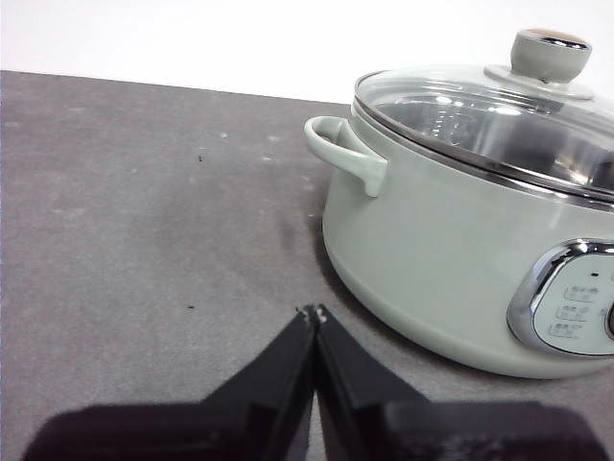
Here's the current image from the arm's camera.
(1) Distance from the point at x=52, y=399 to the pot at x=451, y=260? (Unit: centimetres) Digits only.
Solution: 22
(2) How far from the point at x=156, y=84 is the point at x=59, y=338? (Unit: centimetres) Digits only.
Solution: 55
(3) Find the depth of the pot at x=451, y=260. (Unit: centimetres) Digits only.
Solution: 24
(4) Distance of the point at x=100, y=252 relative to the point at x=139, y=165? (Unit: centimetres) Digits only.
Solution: 16
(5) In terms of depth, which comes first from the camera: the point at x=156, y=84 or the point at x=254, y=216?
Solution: point at x=254, y=216
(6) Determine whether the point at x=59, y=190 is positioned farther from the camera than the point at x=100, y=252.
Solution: yes
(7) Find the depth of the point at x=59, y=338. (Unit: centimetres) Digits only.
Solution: 26
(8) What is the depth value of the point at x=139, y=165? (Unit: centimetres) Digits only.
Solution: 46
